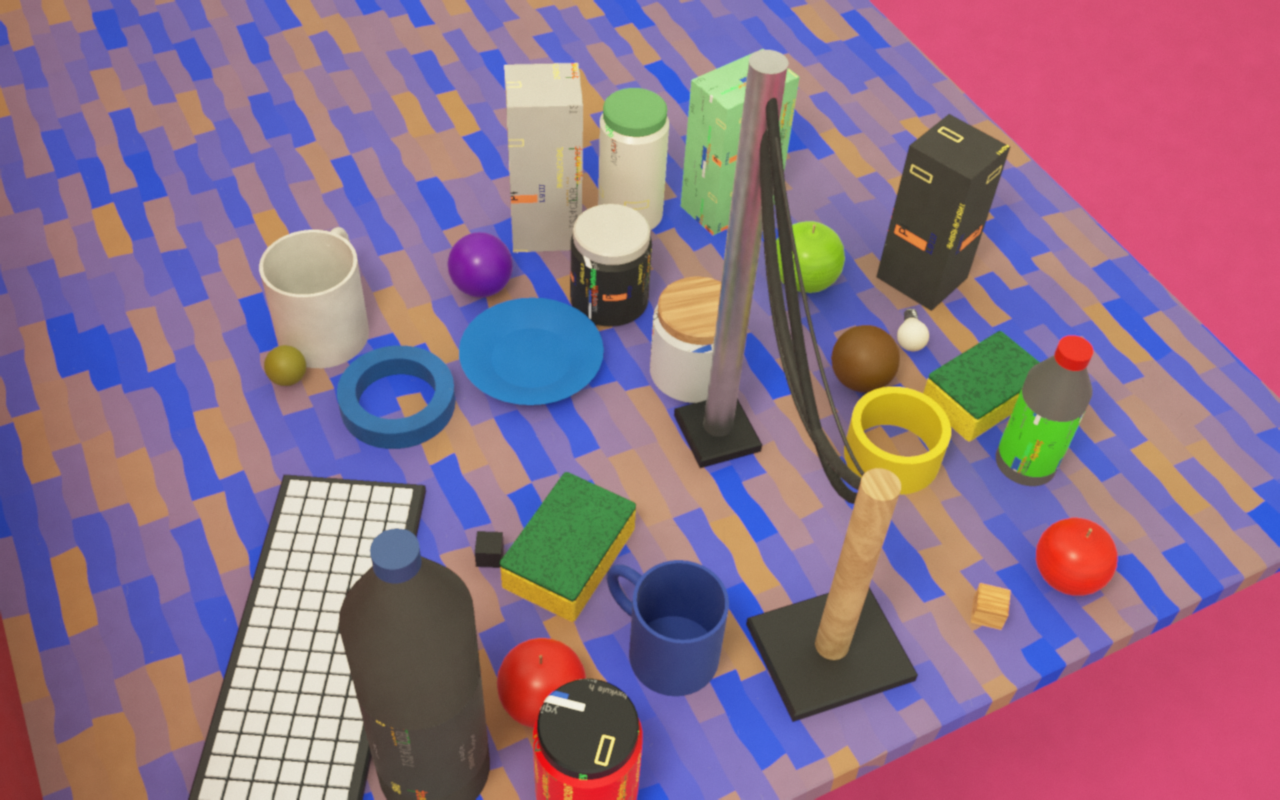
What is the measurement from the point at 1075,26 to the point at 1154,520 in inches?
80.39

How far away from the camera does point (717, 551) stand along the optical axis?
118.5 centimetres

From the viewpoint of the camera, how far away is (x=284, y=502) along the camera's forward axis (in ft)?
3.868

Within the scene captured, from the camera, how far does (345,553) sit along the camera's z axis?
1.148 m

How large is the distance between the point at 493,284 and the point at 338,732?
489 millimetres

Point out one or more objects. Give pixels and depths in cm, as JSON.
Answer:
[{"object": "mug", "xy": [673, 614], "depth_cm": 113.3}]

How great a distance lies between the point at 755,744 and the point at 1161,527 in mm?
449

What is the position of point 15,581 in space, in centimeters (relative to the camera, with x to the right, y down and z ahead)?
(-53.7, 15.6, 113.5)

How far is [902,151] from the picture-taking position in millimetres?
1556

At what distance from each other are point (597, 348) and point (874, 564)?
424 mm

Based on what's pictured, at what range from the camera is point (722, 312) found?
44.39 inches

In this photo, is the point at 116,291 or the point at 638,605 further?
the point at 116,291

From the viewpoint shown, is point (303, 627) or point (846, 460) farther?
point (846, 460)

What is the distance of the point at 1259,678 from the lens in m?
1.921

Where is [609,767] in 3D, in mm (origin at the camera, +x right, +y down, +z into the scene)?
(-21, 259, 929)

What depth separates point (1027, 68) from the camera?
9.366 feet

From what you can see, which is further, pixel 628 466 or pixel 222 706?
pixel 628 466

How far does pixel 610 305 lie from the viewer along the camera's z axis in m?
1.324
